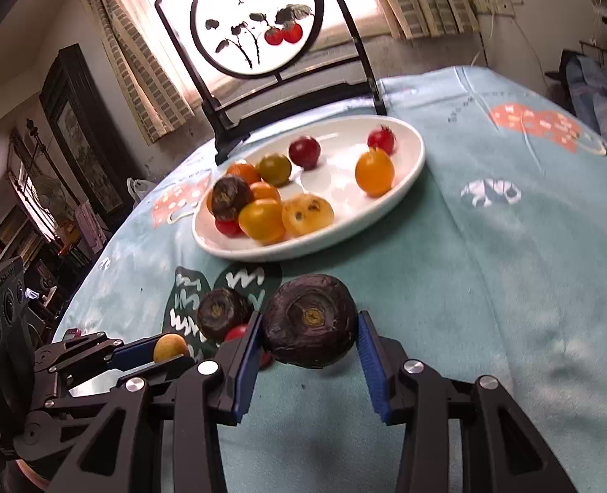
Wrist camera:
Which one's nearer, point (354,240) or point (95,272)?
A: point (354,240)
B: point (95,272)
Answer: A
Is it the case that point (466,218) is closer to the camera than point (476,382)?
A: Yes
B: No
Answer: B
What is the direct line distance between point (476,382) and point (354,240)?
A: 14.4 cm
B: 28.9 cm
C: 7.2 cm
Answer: A
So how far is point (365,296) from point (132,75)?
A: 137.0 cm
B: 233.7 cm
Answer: A
